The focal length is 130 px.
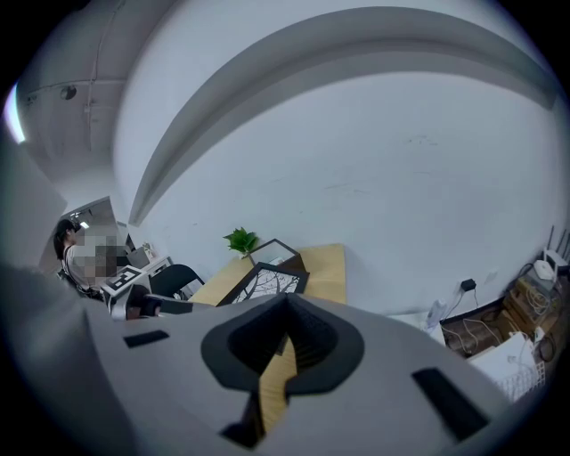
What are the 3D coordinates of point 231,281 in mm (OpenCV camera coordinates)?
(-234, 232, 531)

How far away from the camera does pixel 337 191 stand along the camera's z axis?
0.457 metres

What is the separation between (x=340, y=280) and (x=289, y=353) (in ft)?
0.746

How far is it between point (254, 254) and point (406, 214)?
0.589m

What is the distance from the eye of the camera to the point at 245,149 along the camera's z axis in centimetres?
51.8

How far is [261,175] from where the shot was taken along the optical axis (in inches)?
21.31

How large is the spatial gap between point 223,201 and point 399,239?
826mm

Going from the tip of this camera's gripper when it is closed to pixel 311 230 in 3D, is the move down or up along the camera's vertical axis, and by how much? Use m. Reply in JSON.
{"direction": "up", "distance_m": 0.043}

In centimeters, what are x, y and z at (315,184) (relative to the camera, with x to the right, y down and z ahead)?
(11.0, -15.9, 47.7)

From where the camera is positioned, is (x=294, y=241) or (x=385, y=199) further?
(x=294, y=241)

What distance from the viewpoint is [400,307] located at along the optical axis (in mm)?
516

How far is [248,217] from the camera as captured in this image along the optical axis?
65.7 cm

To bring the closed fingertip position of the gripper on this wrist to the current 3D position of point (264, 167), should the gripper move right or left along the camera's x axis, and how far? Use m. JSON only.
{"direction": "left", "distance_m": 0.079}

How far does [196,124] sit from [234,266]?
774mm

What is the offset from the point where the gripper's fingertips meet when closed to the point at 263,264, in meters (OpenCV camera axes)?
(-0.042, 0.026, 0.177)

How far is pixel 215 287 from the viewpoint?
1.729ft

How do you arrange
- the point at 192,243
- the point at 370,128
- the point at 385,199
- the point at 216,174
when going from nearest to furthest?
the point at 370,128, the point at 385,199, the point at 216,174, the point at 192,243

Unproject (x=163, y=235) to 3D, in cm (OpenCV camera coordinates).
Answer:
(-143.4, 9.1, 125.7)

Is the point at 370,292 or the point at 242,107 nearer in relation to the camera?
the point at 242,107

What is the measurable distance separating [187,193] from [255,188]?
57.1 centimetres

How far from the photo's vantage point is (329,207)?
0.491 metres

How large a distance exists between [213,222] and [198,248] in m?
0.389

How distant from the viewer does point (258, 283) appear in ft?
0.779

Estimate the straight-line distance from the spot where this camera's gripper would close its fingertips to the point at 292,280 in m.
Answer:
0.142

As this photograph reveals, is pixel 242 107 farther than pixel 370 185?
Yes

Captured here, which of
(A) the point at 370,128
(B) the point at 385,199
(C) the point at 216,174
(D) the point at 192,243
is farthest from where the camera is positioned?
(D) the point at 192,243

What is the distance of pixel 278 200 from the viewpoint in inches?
22.04
